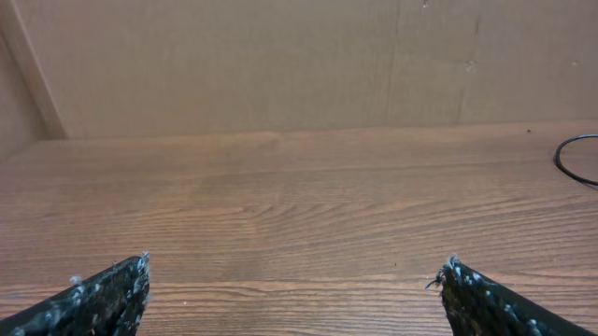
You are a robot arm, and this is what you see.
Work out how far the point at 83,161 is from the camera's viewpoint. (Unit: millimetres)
roughly 548 mm
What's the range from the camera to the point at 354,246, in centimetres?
roughly 33.5 cm
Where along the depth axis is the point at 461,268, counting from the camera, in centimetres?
roughly 8.8 cm
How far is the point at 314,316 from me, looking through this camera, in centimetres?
roughly 26.4 cm
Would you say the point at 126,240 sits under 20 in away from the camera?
yes
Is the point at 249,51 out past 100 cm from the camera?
no
